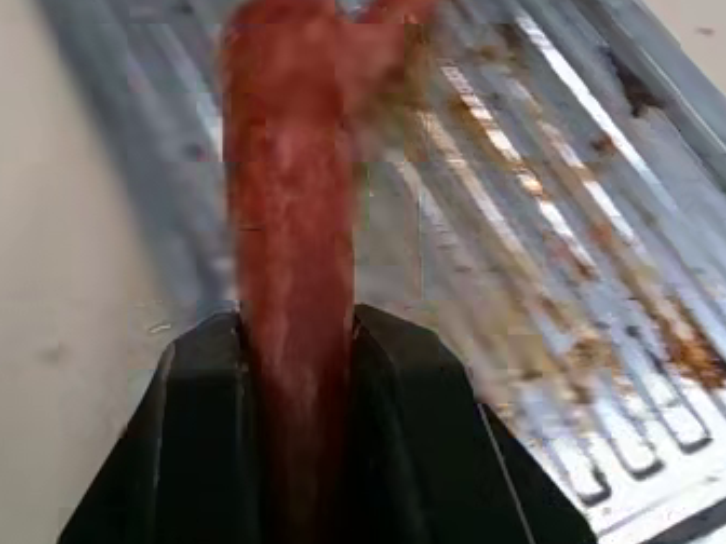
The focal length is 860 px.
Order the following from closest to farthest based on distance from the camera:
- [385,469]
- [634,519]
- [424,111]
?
[385,469] → [634,519] → [424,111]

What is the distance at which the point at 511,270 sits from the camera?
207 millimetres

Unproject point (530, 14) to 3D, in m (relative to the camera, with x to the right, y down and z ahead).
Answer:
(0.043, -0.068, 0.230)

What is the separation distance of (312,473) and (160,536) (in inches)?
0.82

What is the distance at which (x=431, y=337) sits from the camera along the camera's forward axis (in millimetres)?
88

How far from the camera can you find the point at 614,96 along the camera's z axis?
0.733 feet

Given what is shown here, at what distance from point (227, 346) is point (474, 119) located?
0.151 meters

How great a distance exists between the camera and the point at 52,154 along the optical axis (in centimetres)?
22.1

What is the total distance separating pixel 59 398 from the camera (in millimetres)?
201

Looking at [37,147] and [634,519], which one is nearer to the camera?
[634,519]

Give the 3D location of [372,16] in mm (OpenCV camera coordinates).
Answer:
(2, -64, 214)

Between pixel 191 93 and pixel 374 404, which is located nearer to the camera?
pixel 374 404

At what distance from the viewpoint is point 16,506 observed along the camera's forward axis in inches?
7.60

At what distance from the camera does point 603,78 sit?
0.225 meters

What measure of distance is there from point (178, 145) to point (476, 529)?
0.167 meters

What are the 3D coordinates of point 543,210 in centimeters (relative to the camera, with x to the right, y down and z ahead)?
(4.3, -1.5, 21.3)

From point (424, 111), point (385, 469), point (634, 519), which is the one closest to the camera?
point (385, 469)

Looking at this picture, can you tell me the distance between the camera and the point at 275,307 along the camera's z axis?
82mm

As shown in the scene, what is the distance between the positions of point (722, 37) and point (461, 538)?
0.715 ft

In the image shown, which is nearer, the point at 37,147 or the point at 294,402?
the point at 294,402

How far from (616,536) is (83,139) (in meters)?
0.161

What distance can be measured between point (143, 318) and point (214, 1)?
8.9 cm

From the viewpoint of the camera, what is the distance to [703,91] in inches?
8.87
